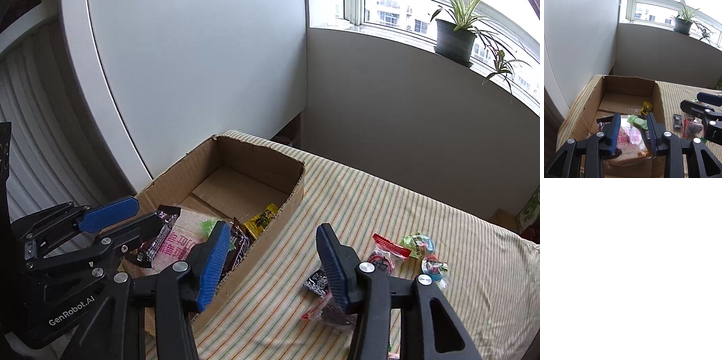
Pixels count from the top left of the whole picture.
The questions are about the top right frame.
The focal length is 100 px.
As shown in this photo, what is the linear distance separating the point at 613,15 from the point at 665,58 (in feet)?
1.665

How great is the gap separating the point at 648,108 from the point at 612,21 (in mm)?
542

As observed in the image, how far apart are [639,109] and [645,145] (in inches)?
4.80

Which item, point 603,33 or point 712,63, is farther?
point 712,63

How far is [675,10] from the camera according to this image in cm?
102.0

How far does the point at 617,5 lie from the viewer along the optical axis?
1.587 feet

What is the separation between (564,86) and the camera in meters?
0.211

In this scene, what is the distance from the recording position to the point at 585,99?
0.928 ft

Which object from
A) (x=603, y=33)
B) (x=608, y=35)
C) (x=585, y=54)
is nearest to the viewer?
(x=585, y=54)

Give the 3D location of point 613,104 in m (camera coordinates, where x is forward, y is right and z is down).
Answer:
(0.283, -0.057, 0.045)

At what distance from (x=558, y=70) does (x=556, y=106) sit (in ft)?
0.268

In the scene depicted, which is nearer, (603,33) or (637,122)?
(637,122)

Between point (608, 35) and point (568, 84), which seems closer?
point (568, 84)

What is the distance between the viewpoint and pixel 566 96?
8.80 inches

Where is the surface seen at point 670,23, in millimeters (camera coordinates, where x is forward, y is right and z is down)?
(1177, 555, -995)

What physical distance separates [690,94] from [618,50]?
24.03 inches

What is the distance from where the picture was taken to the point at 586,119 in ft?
0.646

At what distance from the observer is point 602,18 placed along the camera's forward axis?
349mm

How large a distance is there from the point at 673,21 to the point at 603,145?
1645 millimetres

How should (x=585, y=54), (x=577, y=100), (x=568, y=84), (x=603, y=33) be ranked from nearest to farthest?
(x=568, y=84) < (x=577, y=100) < (x=585, y=54) < (x=603, y=33)

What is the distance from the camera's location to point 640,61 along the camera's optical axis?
0.784 m

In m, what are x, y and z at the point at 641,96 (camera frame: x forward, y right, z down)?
(0.318, 0.027, 0.025)

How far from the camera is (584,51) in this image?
0.940 ft
